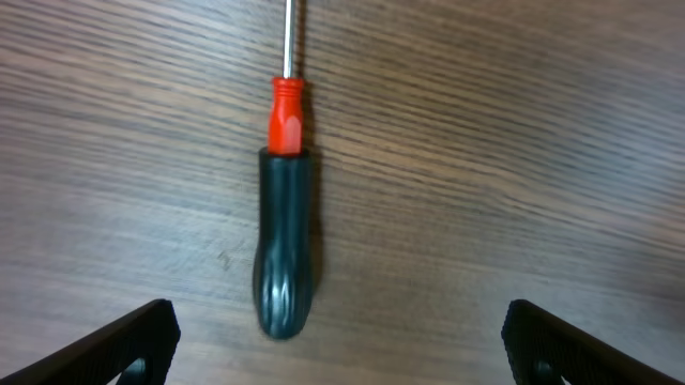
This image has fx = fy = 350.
the red-handled screwdriver at (282, 278) offset left or right of the fingertips (centimetres; positive means right) = -2
fingers to the red-handled screwdriver at (282, 278) forward along the tool axis (centimetres) = 3
